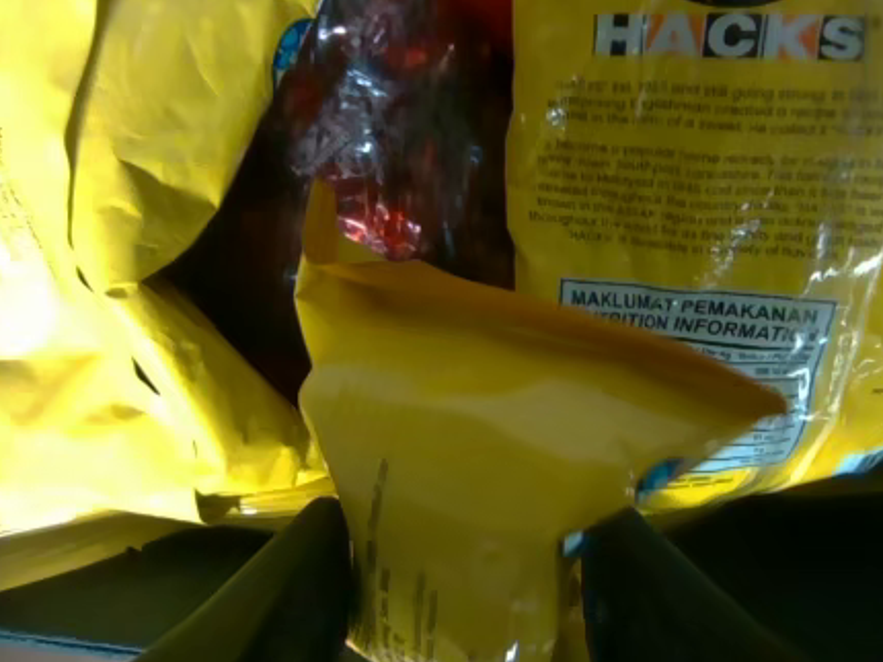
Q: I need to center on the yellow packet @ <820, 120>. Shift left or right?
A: right
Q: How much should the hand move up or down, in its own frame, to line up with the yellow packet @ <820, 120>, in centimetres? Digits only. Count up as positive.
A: 5.6
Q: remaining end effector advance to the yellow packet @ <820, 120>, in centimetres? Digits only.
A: 1.9
